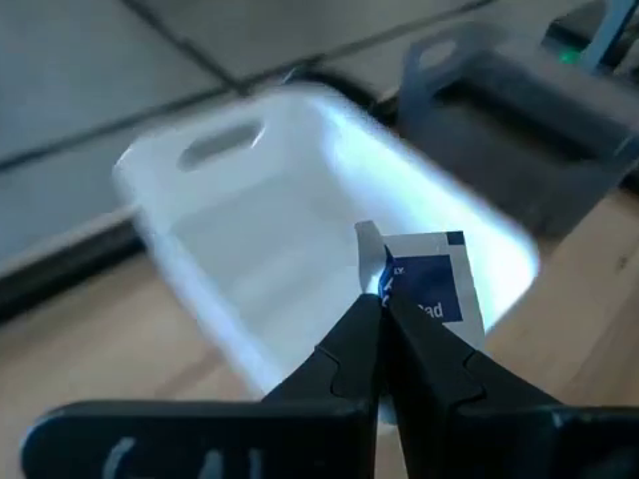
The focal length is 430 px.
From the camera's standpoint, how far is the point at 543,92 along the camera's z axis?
0.364 meters

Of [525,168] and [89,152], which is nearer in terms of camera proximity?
[525,168]

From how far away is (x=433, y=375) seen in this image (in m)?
0.067

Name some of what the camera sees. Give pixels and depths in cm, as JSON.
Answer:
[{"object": "white bin", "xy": [253, 200], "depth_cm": 31.6}]

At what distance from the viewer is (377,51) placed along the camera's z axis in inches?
90.11

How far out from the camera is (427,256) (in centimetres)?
11.2

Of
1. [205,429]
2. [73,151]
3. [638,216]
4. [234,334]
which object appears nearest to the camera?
[205,429]

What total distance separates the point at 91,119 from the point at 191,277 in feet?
5.803

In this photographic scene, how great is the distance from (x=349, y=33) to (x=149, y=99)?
3.911 ft

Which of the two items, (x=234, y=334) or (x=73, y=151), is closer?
(x=234, y=334)

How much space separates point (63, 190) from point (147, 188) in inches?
56.44

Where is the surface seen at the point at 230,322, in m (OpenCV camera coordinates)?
(-0.043, 0.041, 0.217)

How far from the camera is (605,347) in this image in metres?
0.265

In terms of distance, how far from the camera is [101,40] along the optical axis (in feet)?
6.912

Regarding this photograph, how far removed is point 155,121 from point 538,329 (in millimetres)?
1743

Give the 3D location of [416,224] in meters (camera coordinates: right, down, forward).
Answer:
(0.061, -0.010, 0.270)

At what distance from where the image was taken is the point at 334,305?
269mm

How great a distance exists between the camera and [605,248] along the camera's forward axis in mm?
322
